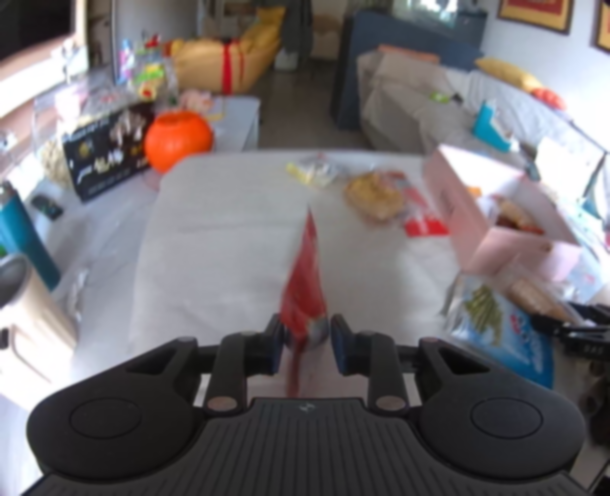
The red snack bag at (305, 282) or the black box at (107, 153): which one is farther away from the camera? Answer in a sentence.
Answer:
Of the red snack bag at (305, 282) and the black box at (107, 153), the camera is farther from the black box.
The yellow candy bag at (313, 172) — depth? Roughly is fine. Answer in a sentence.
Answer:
The distance from the camera to the yellow candy bag at (313, 172) comes out to 0.38 m.
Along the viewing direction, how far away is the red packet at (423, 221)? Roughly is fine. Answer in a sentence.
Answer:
Along the camera's viewing axis, the red packet at (423, 221) is 0.33 m out.
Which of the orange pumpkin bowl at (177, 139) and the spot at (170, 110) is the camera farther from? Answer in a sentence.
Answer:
Comparing the orange pumpkin bowl at (177, 139) with the spot at (170, 110), the object at greater depth is the spot at (170, 110).
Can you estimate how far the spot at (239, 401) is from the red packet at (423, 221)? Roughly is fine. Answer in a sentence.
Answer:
The distance separating the red packet at (423, 221) and the spot at (239, 401) is roughly 0.32 m.
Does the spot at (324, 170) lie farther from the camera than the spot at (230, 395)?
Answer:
yes
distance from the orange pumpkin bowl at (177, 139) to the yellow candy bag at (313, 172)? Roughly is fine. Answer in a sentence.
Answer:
Between the orange pumpkin bowl at (177, 139) and the yellow candy bag at (313, 172), the distance is 0.30 m.
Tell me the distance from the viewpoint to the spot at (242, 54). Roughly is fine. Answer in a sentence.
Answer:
The range from the camera to the spot at (242, 54) is 1.38 m.
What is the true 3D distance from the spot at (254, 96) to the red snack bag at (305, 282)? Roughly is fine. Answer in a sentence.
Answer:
The spot at (254, 96) and the red snack bag at (305, 282) sit about 2.66 m from each other.
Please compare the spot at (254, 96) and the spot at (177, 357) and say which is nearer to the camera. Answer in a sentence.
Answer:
When the spot at (254, 96) and the spot at (177, 357) are compared by distance to the camera, the closer is the spot at (177, 357).
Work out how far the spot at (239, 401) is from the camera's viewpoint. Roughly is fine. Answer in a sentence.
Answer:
The spot at (239, 401) appears at a camera distance of 0.06 m.
